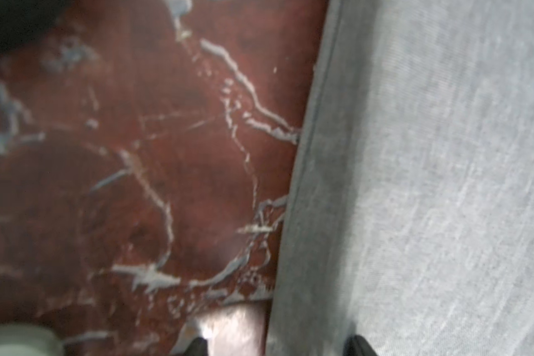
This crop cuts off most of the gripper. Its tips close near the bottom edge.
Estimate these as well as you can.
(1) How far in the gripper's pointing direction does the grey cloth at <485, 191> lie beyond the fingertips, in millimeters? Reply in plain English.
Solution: Looking down the gripper's axis, the fingertips are behind the grey cloth at <485, 191> by 20 mm.
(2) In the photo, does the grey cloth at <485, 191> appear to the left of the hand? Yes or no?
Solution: No
